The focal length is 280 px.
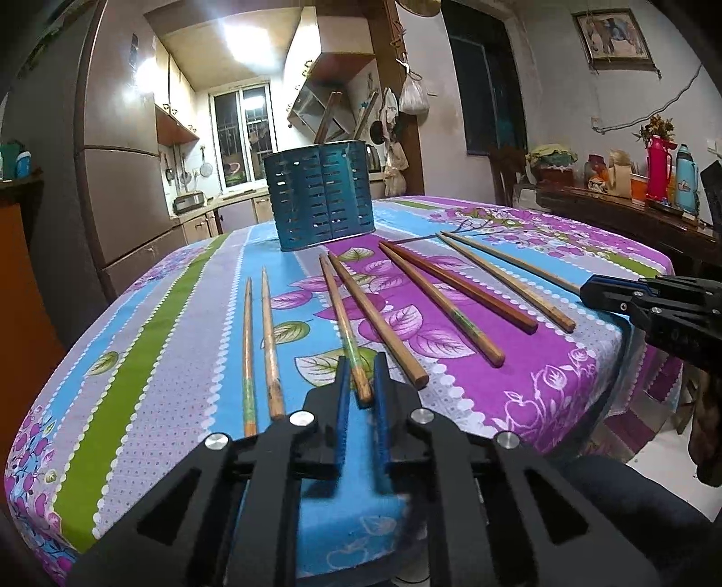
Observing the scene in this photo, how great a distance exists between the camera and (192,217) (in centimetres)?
156.3

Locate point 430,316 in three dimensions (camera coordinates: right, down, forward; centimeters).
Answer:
(4.3, 1.1, 17.2)

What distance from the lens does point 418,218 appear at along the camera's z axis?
1.459ft

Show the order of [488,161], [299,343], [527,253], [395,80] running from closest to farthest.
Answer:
[299,343], [527,253], [395,80], [488,161]

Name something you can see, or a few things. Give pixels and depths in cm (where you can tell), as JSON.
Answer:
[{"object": "floral tablecloth", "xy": [181, 316], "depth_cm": 22.4}, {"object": "dark sideboard", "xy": [632, 217]}, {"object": "blue slotted utensil holder", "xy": [321, 194], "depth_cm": 35.4}, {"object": "green-banded chopstick", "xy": [345, 325], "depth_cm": 16.8}]

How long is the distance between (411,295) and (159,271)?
49.6cm

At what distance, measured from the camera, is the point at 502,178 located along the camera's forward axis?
1566 millimetres

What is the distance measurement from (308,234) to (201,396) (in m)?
0.282

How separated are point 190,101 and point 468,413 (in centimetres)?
340.3

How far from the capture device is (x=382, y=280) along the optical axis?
0.769 ft

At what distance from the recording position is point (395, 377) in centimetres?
12.6

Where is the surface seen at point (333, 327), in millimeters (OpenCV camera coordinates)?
(-18, 19, 177)

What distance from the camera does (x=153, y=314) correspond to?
24.0cm

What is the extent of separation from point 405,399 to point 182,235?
1.670m

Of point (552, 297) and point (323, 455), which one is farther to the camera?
point (552, 297)

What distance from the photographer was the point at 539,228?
0.336 meters

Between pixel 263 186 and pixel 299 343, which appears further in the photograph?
pixel 263 186

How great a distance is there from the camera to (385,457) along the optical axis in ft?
0.215
